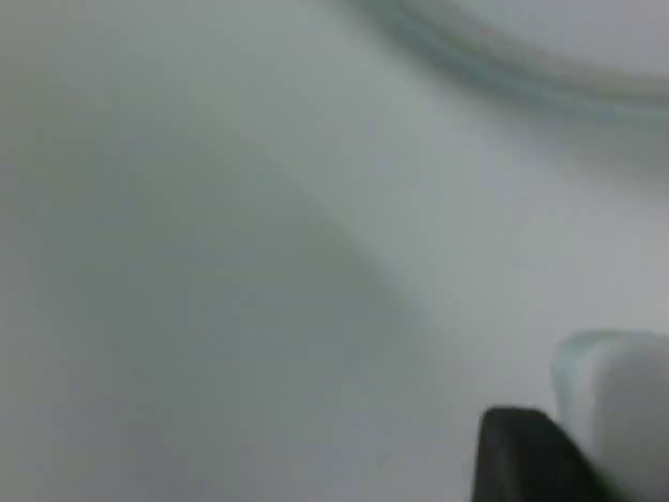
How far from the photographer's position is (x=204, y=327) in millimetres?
191

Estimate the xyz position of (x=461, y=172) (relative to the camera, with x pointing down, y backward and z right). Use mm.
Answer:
(-15, -186, 24)

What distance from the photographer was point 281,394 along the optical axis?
0.20m

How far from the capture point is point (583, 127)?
0.608 ft

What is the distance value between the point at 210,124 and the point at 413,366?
2.50 inches

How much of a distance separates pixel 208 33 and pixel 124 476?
0.09 meters

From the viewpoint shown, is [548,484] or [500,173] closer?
[548,484]

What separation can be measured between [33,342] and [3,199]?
2.9cm

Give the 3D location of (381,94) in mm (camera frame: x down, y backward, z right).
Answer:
(-29, -181, 9)

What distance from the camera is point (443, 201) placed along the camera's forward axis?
188 millimetres

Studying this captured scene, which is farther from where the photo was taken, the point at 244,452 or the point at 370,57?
the point at 244,452

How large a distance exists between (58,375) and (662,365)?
0.405ft

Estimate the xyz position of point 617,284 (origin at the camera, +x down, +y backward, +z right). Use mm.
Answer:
(6, -195, 55)

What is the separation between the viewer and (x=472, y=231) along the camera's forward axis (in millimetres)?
190

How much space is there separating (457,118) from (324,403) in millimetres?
63

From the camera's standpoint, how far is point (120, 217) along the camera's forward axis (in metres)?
0.18

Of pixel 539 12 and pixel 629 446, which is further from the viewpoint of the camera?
pixel 539 12

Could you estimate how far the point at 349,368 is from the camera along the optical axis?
19.6 centimetres

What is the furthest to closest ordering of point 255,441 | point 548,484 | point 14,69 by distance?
point 255,441 > point 14,69 > point 548,484

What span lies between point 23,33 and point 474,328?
0.10 m

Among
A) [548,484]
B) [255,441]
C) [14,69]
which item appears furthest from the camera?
[255,441]

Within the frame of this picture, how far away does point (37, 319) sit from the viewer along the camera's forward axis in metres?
0.19

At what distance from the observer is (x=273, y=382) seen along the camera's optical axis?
0.20 metres
